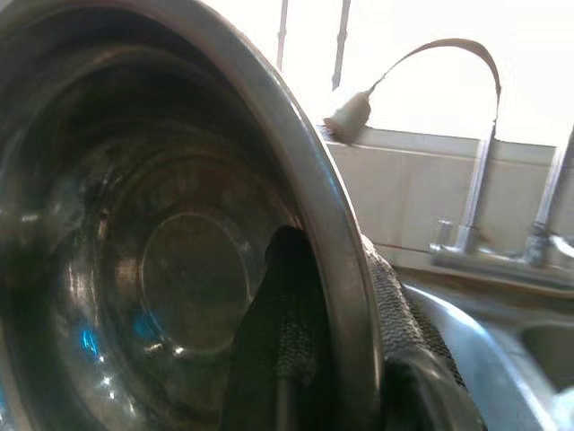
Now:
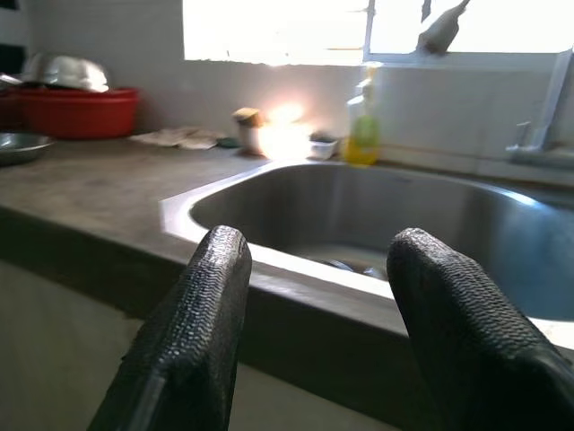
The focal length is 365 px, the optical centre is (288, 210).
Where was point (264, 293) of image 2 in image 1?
out of view
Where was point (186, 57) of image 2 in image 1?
hidden
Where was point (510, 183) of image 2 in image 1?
[431, 278]
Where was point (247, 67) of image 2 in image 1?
hidden
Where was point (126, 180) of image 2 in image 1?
out of view
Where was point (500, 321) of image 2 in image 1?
on the gripper
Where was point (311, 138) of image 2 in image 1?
hidden
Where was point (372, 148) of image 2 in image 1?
hidden
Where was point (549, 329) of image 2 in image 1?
out of view
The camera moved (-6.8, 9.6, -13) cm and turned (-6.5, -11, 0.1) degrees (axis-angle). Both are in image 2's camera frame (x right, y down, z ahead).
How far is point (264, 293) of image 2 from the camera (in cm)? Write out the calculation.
In image 1: out of view, so can't triangulate
Estimated depth ≈ 26.5 cm
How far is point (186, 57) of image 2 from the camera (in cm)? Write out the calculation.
In image 1: hidden, so can't triangulate
Estimated depth ≈ 93.2 cm
